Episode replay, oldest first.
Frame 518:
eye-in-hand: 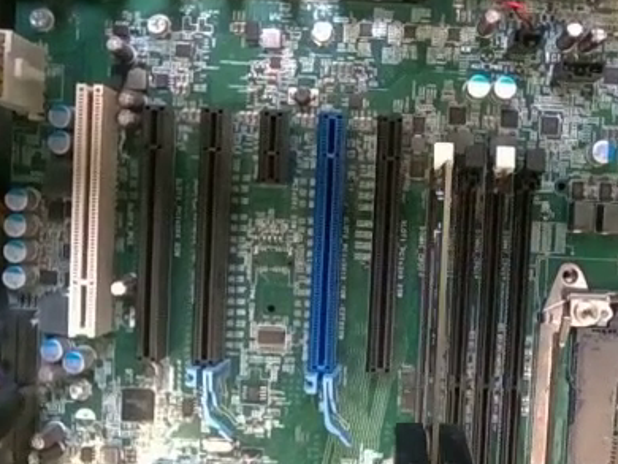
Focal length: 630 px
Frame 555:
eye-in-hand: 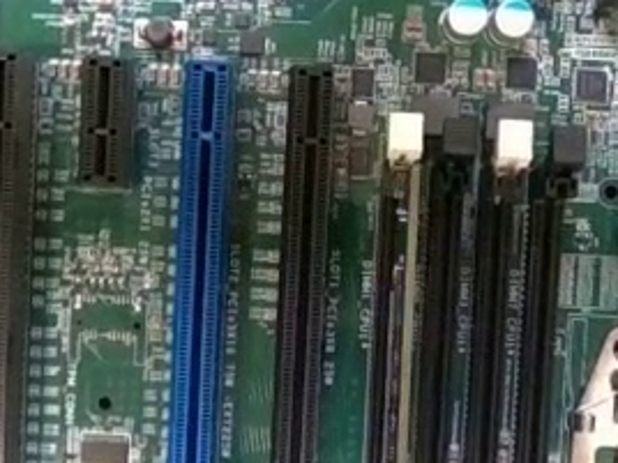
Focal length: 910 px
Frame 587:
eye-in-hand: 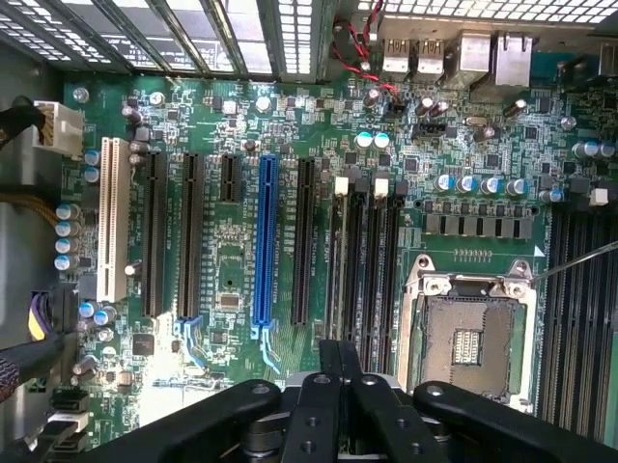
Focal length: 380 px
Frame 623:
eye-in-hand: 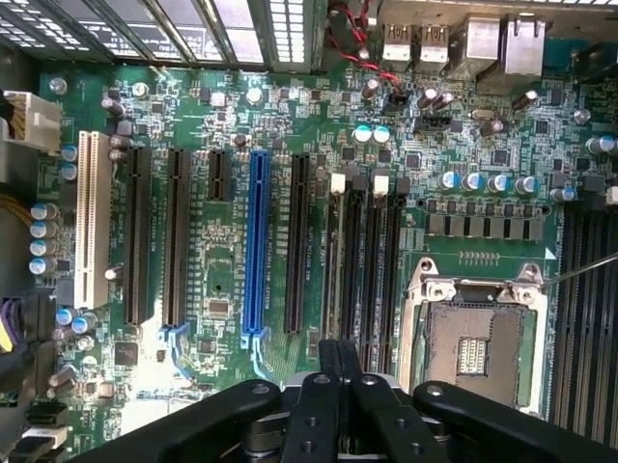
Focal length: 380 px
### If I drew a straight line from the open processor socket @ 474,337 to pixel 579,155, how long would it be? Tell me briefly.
approx 11.1 centimeters

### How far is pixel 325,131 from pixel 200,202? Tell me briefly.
The distance is about 7.4 centimeters.

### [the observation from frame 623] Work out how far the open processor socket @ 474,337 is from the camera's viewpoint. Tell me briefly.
Depth: 19.8 centimeters.

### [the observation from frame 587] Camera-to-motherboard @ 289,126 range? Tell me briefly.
I'd say 20.9 centimeters.

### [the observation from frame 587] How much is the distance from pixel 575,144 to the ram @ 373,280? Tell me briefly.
Estimated: 13.8 centimeters.

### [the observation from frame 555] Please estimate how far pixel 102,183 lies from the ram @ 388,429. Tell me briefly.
Close to 7.6 centimeters.

